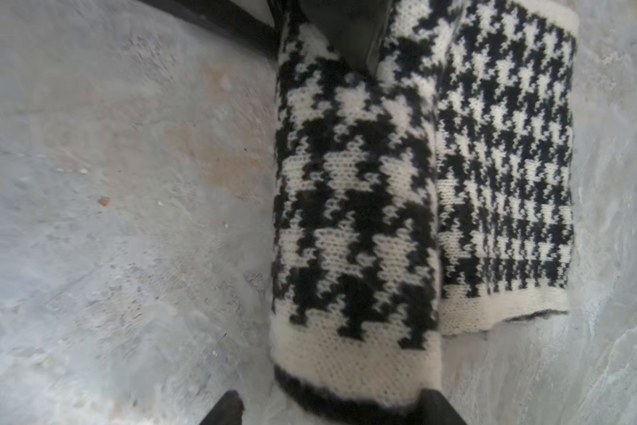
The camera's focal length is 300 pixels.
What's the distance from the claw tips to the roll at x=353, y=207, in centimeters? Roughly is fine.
Roughly 6 cm.
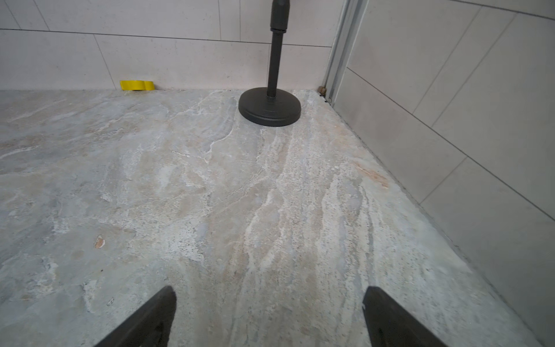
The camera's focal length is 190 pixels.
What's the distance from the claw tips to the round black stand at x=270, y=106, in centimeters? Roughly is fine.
Roughly 31 cm.
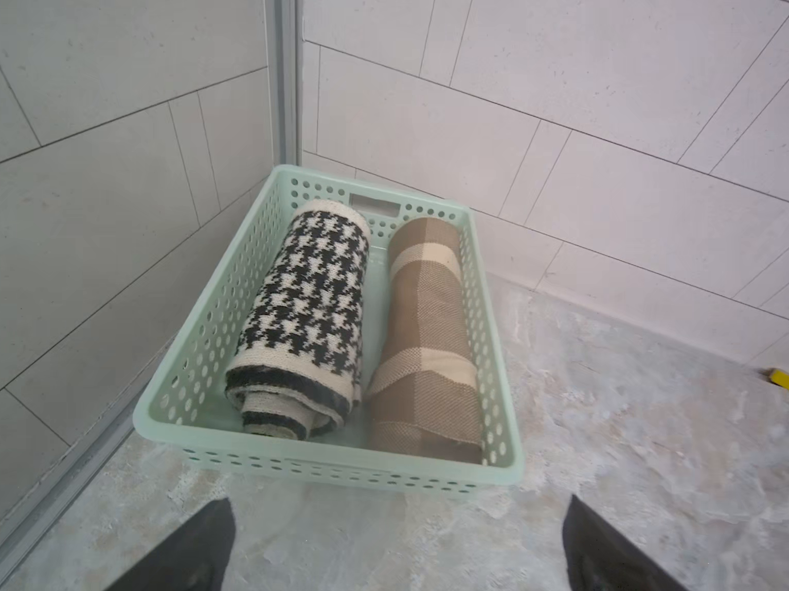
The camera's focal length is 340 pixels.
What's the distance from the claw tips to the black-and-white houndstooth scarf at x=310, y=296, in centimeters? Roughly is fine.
Roughly 24 cm.
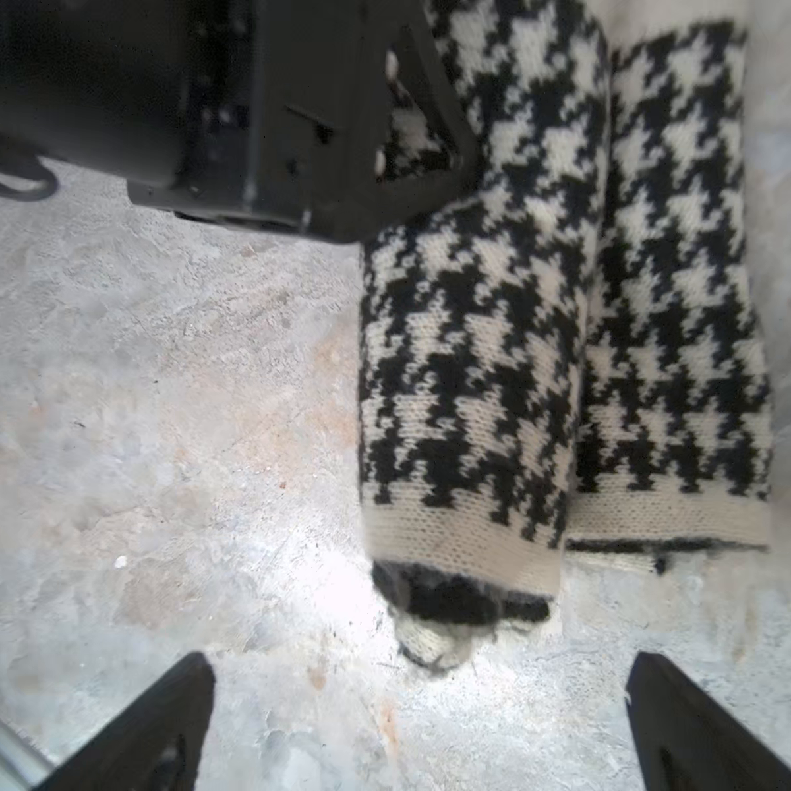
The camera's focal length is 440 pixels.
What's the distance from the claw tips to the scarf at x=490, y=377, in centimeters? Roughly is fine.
Roughly 8 cm.
